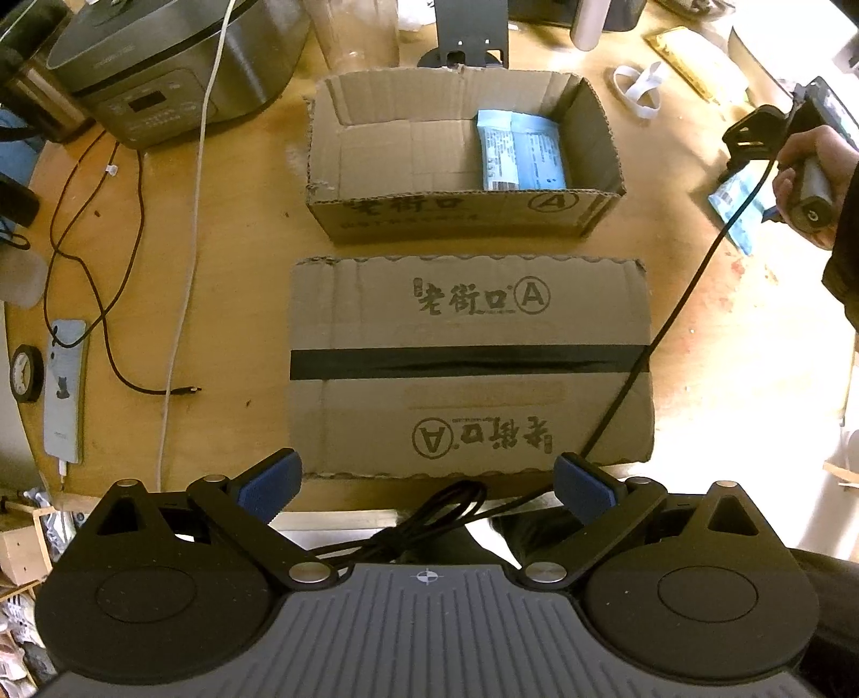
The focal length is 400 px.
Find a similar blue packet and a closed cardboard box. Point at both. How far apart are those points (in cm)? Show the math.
Similar blue packet: pixel (524, 151), depth ≈ 30.0 cm
Closed cardboard box: pixel (467, 365), depth ≈ 22.2 cm
Offset across the image ≈ 19.2 cm
Depth offset = 30.0 − 22.2 = 7.8 cm
Total distance = √(offset across the image² + depth offset²) = √(19.2² + 7.8²) = 20.7 cm
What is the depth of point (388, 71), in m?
0.259
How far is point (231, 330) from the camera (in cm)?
31.1
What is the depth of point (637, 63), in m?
0.345
